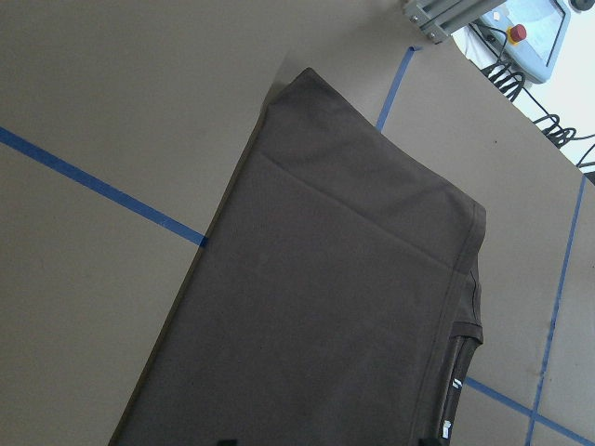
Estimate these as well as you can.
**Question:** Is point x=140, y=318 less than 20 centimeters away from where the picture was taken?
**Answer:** nope

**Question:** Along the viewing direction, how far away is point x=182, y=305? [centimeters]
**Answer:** ~37.7 centimeters

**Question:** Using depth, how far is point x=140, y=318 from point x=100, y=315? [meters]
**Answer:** ~0.031 meters

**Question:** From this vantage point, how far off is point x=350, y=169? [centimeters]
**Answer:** ~48.3 centimeters

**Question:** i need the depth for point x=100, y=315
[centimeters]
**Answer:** ~34.4 centimeters

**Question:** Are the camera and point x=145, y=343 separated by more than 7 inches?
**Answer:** yep

